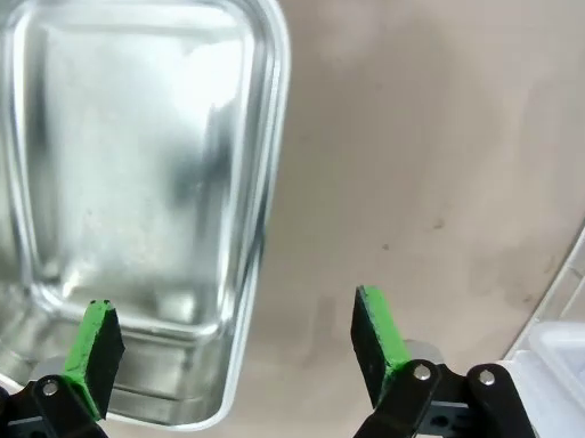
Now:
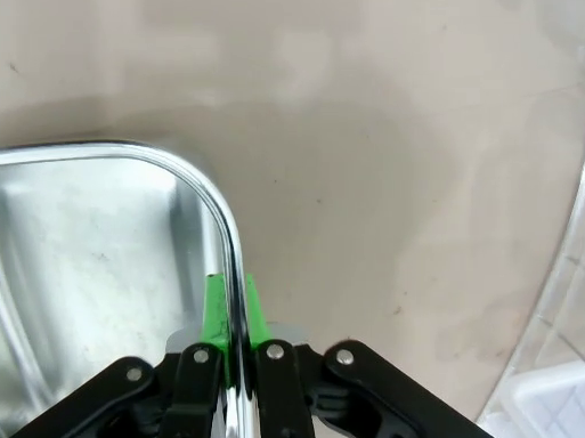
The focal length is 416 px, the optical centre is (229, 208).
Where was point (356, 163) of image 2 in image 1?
[414, 60]
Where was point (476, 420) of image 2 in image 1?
hidden
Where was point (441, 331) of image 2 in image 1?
[477, 259]
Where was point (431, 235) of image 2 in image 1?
[479, 149]
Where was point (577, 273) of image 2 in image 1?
out of view
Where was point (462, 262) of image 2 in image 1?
[505, 186]
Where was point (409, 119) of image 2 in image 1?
[468, 26]
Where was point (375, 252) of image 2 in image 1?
[424, 157]
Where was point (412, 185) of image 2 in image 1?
[466, 92]
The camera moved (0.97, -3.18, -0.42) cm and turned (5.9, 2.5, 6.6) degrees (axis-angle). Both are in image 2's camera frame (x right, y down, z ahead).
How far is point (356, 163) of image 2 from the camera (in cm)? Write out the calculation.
In image 1: (414, 60)
Lens distortion: too large to triangulate
Depth by eye ≈ 15.3 cm
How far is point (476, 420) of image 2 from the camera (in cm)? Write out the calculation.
In image 1: hidden, so can't triangulate
Depth by eye ≈ 20.9 cm
